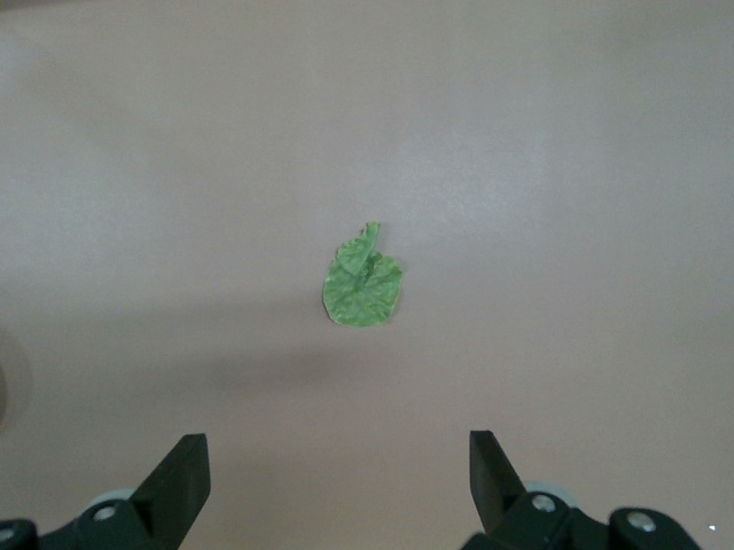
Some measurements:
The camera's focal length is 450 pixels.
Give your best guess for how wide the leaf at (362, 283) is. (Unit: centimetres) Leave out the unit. 9.8
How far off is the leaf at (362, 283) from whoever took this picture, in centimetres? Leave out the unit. 61.2
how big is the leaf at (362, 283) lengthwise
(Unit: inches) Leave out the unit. 5.7
